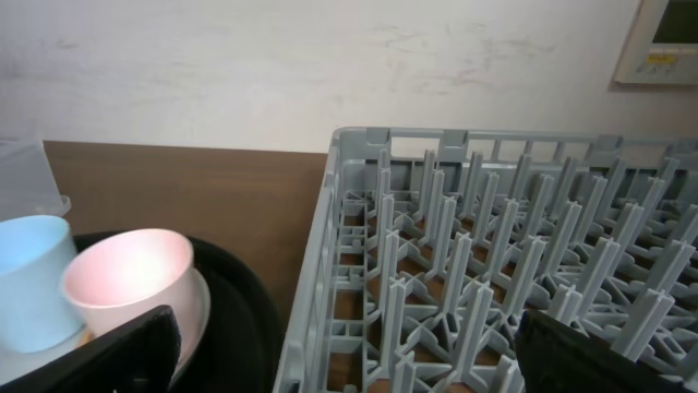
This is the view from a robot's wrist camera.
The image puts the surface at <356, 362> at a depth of 26.6 cm.
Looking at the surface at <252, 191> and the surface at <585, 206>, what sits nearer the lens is the surface at <585, 206>.
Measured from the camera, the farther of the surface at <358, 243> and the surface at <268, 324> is the surface at <358, 243>.
